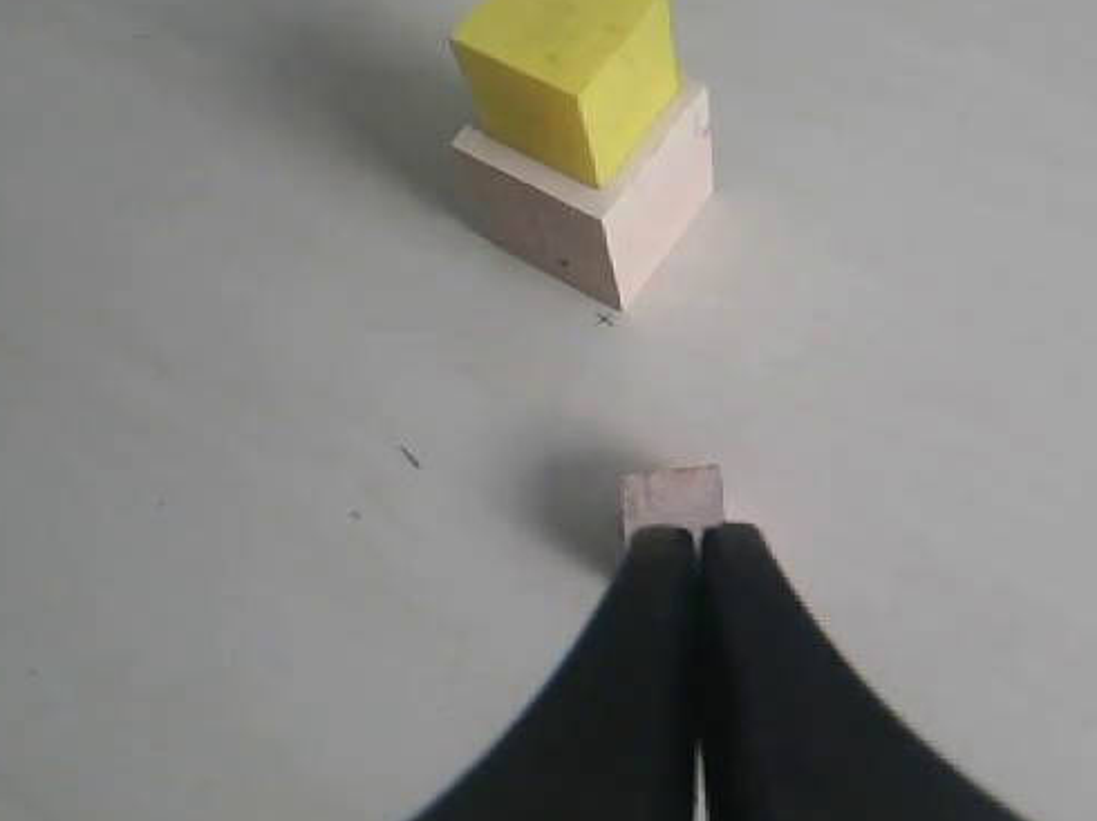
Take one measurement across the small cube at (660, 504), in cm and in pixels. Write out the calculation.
Physical size ≈ 4.0 cm
Edge pixels: (621, 506), (723, 501)
Apparent size = √((723 - 621)² + (506 - 501)²) = 102 px
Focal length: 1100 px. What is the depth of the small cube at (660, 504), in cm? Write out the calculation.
Distance from the camera = focal length · physical size / apparent size = 1100 · 4.0 / 102 = 43.1 cm
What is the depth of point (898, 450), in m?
0.471
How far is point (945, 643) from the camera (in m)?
0.432
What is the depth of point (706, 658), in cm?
10.0
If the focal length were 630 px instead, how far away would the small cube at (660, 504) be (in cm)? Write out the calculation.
Distance from the camera = focal length · physical size / apparent size = 630 · 4.0 / 102 = 24.7 cm
